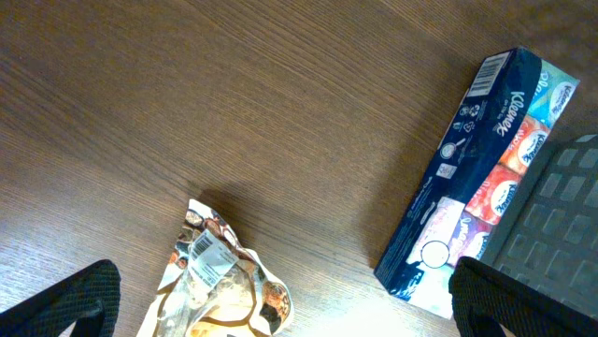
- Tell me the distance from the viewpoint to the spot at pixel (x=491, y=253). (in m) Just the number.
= 0.34
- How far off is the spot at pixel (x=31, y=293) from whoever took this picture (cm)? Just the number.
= 29
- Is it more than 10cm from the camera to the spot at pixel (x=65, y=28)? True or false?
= true
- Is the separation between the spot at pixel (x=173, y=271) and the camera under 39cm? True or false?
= true
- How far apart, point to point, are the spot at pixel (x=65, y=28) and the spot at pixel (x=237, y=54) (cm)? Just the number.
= 15
